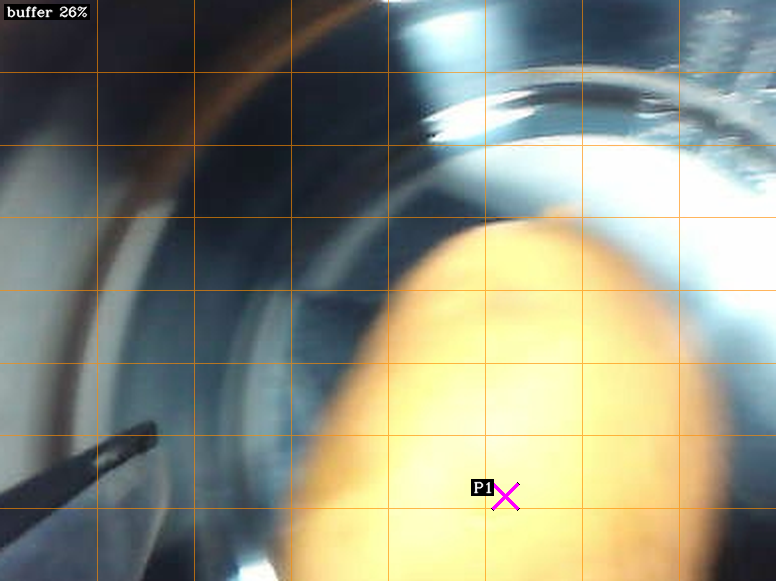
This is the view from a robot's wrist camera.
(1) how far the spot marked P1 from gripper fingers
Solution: 2.3 centimeters
